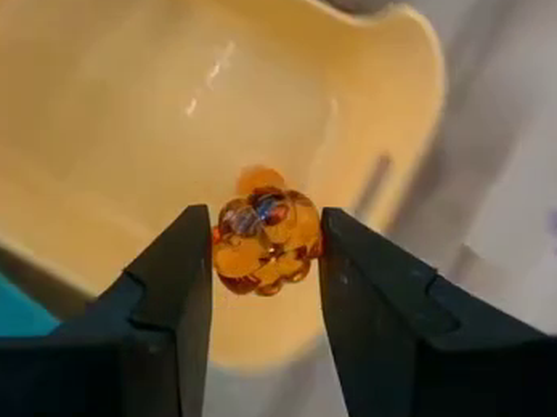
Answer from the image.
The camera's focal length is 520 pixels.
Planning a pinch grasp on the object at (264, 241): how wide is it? Approximately 2.0 cm
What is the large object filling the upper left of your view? It is a pale yellow-orange plastic bin or tray.
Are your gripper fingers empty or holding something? They are holding something between their tips.
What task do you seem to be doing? Moving a small item into or out of a container
